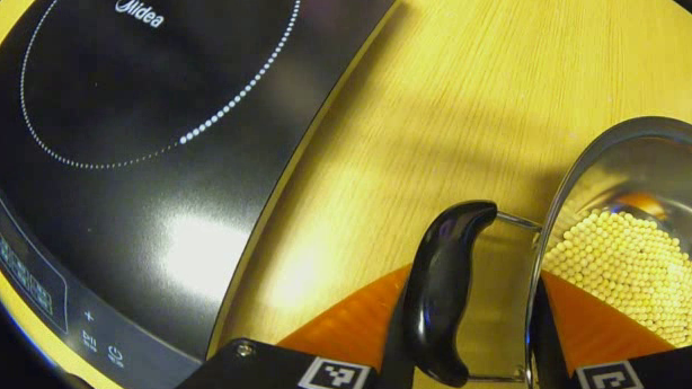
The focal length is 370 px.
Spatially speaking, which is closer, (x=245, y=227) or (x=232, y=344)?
(x=232, y=344)

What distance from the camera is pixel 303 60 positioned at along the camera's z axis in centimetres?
17.4

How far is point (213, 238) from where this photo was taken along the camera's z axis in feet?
0.506

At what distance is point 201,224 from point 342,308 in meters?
0.077

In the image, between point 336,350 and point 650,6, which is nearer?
point 336,350

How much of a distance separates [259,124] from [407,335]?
119 millimetres

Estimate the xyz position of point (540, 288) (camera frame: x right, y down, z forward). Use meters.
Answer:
(0.067, 0.042, 0.115)

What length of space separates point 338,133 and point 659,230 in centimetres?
22.7

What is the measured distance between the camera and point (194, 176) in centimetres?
15.8

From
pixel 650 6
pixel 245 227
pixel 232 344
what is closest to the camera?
pixel 232 344

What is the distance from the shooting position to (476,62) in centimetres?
23.1

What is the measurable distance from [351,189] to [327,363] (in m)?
0.134

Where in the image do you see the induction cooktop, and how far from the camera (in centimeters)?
(171, 82), 16.5 centimeters

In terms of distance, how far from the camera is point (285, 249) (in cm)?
19.5

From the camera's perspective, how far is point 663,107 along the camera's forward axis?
0.233 m

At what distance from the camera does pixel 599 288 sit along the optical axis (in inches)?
6.66

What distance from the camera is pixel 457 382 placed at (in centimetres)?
10.3

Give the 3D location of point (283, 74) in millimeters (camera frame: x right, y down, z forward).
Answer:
(-35, -65, 171)
